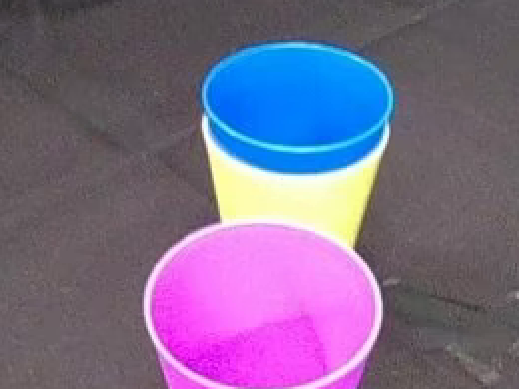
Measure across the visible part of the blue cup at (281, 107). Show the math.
Physical span ~ 6.4 cm
Opposite edges: (204, 107), (392, 107)
Span in pixels = 392 - 204 = 188 px
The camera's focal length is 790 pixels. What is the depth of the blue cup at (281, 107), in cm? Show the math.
Depth = focal length * physical span / span in pixels = 790 * 6.4 / 188 = 26.9 cm
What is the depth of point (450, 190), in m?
0.372
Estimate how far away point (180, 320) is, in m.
0.237
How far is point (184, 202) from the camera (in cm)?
36.6
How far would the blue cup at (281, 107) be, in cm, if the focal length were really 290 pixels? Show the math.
Depth = focal length * physical span / span in pixels = 290 * 6.4 / 188 = 9.9 cm
